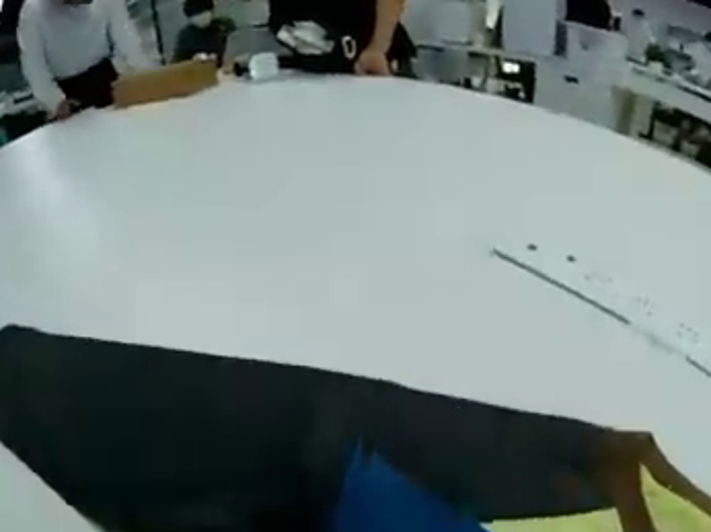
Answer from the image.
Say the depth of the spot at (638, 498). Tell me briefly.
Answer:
The depth is 16.0 centimetres.
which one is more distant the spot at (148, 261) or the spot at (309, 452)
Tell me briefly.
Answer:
The spot at (148, 261) is the farther one.
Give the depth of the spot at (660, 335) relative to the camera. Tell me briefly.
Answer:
It's 26.3 centimetres away.
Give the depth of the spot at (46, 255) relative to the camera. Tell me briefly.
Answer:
38.2 centimetres from the camera.
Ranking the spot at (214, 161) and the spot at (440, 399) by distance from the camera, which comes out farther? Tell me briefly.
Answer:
It's the spot at (214, 161).
